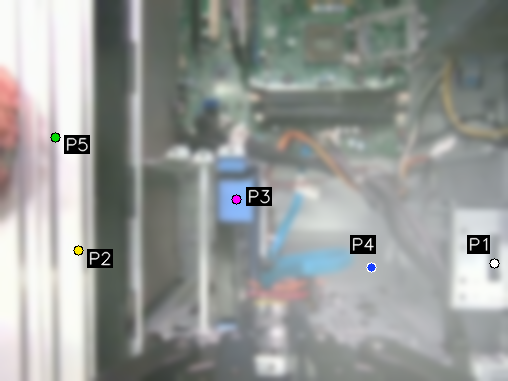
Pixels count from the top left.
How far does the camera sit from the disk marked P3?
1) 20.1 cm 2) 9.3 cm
1
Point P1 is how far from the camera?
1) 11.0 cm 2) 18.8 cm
2
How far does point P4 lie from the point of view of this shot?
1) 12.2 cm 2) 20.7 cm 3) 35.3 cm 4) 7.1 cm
3
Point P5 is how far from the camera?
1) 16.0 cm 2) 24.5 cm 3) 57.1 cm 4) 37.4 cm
4
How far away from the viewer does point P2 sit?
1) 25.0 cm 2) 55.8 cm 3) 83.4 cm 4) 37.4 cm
4
